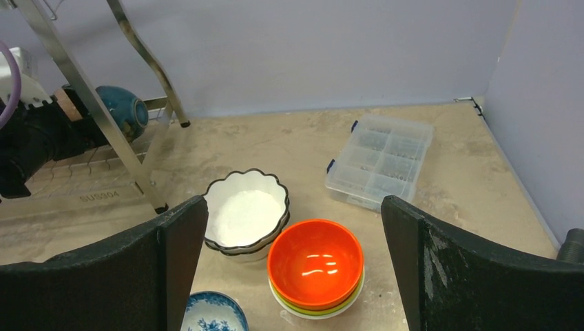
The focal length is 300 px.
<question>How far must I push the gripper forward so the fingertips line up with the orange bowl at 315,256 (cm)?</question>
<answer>7.1 cm.</answer>
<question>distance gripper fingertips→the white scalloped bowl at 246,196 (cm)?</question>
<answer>35.4 cm.</answer>
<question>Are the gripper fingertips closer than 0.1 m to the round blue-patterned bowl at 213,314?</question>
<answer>Nope.</answer>
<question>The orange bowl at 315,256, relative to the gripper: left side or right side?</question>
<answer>Right.</answer>
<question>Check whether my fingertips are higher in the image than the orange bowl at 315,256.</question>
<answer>Yep.</answer>
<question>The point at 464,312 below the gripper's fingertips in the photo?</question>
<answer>Yep.</answer>
